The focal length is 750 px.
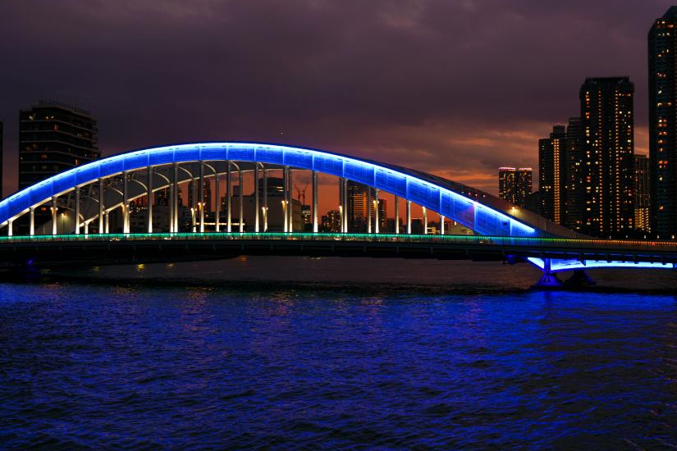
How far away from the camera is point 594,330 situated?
41.3 meters

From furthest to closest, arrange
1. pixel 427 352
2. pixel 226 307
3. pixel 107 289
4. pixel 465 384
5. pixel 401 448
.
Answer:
pixel 107 289, pixel 226 307, pixel 427 352, pixel 465 384, pixel 401 448

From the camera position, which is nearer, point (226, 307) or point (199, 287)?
point (226, 307)

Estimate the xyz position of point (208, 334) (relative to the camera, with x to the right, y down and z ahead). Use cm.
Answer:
(-721, 606, 4164)

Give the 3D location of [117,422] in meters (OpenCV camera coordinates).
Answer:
(-6.69, 5.98, 22.91)

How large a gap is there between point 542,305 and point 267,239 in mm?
28310

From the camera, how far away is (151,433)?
21.8 m

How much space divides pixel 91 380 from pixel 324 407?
10.2 metres

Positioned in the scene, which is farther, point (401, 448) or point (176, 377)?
point (176, 377)

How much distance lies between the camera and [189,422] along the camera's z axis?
22.9 meters

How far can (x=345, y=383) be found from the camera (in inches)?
1123

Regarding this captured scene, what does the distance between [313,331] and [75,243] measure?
46237mm

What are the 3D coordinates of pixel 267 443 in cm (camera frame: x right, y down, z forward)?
(-197, 602, 2088)

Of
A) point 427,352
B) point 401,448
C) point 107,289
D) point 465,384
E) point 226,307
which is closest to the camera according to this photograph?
point 401,448

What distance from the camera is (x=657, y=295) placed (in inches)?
2509

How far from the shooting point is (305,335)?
40.8m

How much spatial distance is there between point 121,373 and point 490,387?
14691 mm

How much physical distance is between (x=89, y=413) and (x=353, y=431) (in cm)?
860

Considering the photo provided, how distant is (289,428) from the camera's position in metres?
22.3

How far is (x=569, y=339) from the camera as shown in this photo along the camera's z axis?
3822 centimetres

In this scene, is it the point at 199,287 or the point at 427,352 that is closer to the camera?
the point at 427,352

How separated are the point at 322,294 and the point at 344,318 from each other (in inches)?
777

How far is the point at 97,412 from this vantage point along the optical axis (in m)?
24.2
